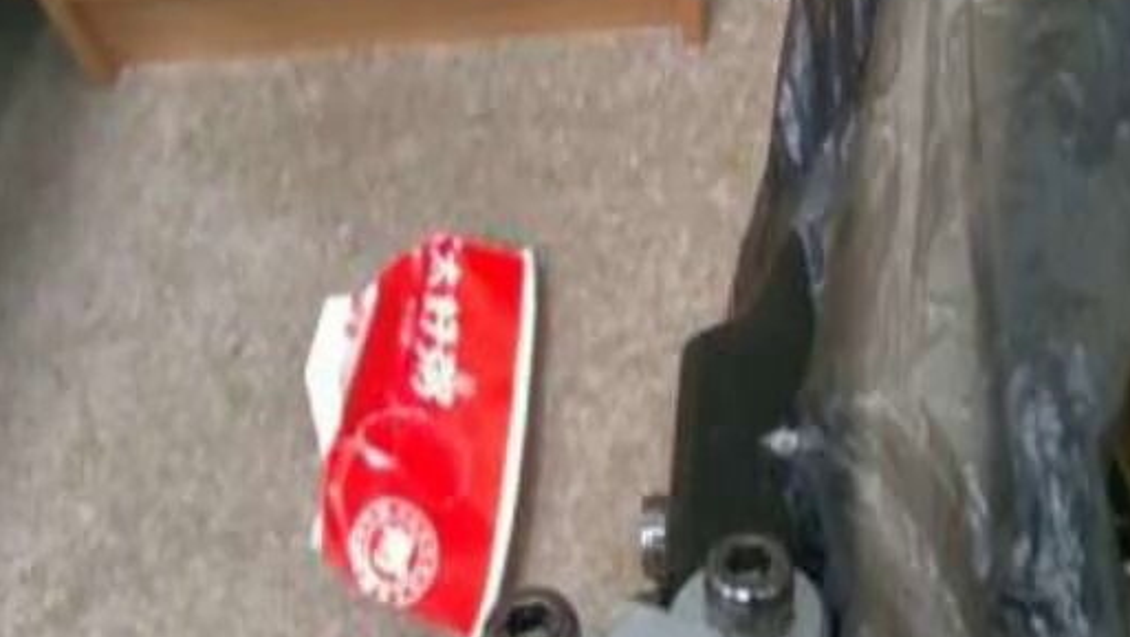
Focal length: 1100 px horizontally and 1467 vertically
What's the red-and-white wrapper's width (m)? ~0.100 metres
